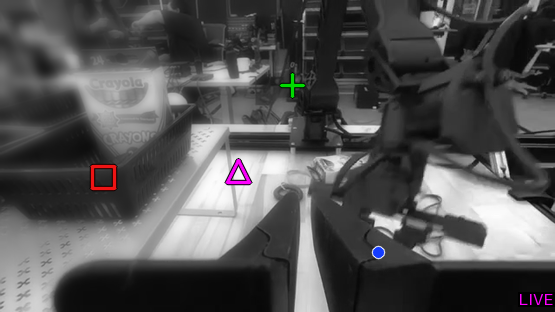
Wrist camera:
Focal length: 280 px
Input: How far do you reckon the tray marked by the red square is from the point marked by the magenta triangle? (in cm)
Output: about 41 cm
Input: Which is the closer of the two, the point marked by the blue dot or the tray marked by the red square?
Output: the point marked by the blue dot
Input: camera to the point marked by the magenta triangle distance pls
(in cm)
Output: about 59 cm
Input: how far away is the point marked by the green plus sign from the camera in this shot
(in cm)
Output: about 348 cm
